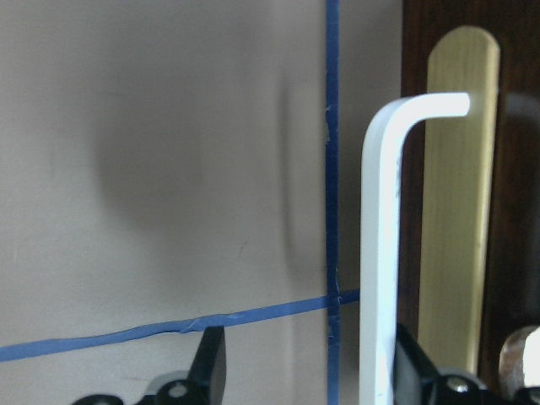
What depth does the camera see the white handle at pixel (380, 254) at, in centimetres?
The depth is 13.4 centimetres.
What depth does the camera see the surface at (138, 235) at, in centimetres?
The depth is 25.4 centimetres.
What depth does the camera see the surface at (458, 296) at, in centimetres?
The depth is 14.8 centimetres.
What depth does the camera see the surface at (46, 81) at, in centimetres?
The depth is 22.3 centimetres.
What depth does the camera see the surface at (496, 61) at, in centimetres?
The depth is 13.0 centimetres.
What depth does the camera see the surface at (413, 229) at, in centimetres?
The depth is 16.9 centimetres.
